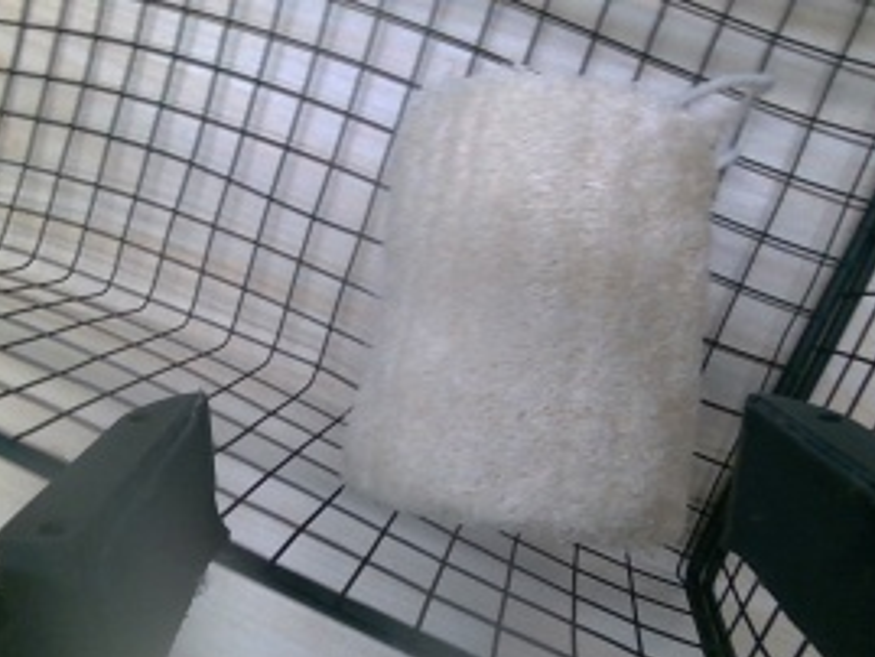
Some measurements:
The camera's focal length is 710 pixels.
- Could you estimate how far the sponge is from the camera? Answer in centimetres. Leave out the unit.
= 11.3
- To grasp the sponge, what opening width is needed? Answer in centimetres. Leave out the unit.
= 5.5
